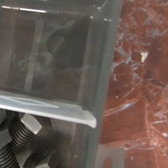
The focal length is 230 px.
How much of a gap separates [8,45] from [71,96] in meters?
0.06

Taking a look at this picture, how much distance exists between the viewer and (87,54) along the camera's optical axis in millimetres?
169

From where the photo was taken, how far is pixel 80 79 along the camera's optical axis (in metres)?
0.17

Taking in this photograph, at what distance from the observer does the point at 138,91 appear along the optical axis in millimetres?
176

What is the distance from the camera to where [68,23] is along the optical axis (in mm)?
167

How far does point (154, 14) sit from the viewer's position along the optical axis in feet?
0.57

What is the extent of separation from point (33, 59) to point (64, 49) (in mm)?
22

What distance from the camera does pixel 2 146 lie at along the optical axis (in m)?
0.14

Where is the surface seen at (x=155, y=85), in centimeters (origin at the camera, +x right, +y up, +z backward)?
(4.4, 0.0, -17.7)

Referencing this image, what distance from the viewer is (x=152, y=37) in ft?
0.57

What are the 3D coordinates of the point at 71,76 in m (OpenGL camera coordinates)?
(-0.010, 0.005, -0.170)

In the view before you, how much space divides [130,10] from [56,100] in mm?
76

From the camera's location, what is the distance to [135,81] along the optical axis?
175 millimetres

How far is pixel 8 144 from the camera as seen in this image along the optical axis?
15.0 centimetres

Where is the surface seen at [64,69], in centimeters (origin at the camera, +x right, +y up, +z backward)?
(-1.5, 0.9, -16.9)
